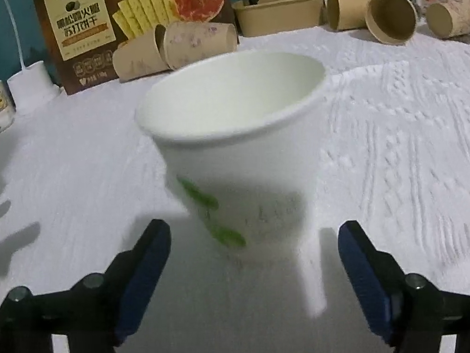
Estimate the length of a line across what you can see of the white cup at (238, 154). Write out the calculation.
True size ≈ 5.4 cm
Opposite edges: (161, 154), (318, 156)
Size in pixels = √((318 - 161)² + (156 - 154)²) = 157 px
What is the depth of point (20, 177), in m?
0.240
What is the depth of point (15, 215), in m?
0.188
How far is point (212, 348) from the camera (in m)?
0.098
